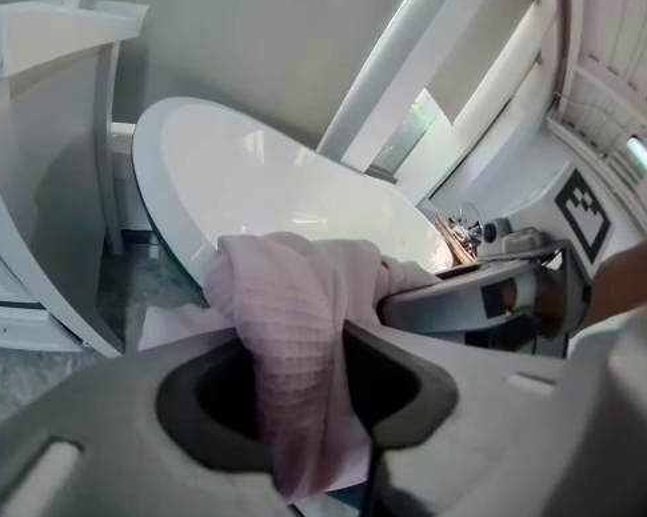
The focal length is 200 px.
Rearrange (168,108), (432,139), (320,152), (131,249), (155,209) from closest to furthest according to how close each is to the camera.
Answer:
(155,209) < (168,108) < (131,249) < (320,152) < (432,139)

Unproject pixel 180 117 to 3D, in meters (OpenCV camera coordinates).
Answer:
(-0.219, -0.211, 0.217)

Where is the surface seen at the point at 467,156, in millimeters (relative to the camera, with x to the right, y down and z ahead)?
(1626, -1061, 1810)

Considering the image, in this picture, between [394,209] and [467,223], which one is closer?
[394,209]

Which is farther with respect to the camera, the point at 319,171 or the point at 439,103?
the point at 439,103

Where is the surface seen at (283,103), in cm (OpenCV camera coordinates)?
(-14.9, -60.1, 63.0)

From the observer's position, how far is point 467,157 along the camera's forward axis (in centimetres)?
181.3

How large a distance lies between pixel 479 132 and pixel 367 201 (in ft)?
3.59

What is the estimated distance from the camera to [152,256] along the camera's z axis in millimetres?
680

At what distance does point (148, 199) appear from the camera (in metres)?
0.11

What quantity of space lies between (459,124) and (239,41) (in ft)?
5.17

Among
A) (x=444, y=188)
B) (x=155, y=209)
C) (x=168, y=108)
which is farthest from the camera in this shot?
(x=444, y=188)

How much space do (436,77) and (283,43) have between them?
92.5 centimetres

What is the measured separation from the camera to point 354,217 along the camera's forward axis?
109.3cm

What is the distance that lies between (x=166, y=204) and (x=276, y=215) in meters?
0.70

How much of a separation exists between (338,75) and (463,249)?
1.18m

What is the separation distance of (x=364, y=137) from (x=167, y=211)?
879 millimetres

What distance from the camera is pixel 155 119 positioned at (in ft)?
0.50

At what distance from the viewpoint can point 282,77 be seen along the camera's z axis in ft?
1.78

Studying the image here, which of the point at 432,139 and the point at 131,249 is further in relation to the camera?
the point at 432,139

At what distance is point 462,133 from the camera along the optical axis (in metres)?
1.19

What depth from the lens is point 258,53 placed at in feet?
1.42

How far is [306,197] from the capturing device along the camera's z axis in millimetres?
828
